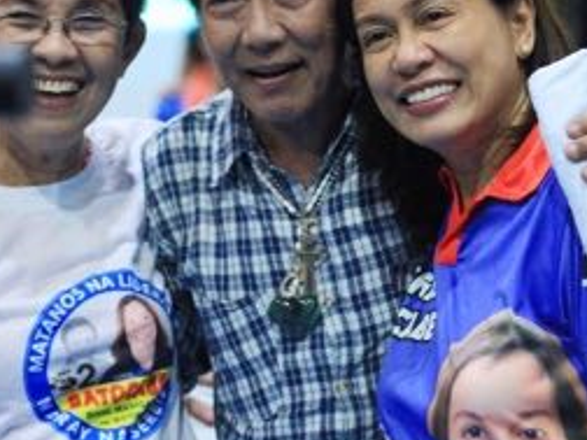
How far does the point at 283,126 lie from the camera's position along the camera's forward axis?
2.74 meters

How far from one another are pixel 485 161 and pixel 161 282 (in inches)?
21.3

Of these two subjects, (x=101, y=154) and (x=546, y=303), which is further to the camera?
(x=101, y=154)

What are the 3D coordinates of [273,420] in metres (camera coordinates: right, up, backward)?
(-0.03, -0.28, -2.63)

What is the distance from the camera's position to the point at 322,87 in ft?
8.98

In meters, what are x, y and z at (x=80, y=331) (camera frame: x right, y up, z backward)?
(-0.30, -0.16, -2.64)

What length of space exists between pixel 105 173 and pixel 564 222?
0.79 m

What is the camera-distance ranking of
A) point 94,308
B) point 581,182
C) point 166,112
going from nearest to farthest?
point 581,182 → point 94,308 → point 166,112

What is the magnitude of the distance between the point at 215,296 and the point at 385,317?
0.85 ft

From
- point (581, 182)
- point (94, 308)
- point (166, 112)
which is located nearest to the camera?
point (581, 182)

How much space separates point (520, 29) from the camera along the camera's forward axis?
8.38ft

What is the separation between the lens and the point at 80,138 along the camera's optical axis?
279 centimetres

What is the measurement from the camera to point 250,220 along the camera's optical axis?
8.93 ft

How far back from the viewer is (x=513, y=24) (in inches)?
100

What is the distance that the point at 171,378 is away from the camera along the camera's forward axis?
2.72 metres

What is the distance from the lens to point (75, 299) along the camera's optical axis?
8.71 feet

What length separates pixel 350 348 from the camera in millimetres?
2611

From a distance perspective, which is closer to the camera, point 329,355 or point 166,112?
point 329,355

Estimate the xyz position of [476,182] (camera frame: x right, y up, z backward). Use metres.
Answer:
(0.25, 0.05, -2.53)

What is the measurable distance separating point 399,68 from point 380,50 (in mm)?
64

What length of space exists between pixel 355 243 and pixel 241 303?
0.19 metres

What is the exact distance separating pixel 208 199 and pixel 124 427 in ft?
1.18

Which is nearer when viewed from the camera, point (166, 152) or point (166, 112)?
point (166, 152)
